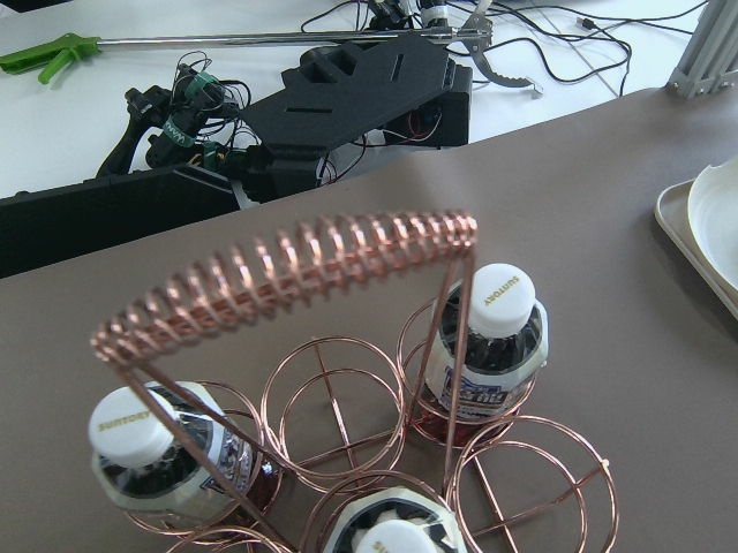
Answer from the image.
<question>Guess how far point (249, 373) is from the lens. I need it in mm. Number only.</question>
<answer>454</answer>
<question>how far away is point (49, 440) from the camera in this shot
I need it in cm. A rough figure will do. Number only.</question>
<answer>43</answer>
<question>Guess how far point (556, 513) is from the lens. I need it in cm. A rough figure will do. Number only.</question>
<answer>39</answer>
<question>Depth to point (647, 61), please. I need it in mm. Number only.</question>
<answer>800</answer>
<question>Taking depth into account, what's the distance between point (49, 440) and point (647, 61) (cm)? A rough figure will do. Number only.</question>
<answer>89</answer>
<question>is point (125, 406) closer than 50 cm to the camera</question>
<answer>yes</answer>
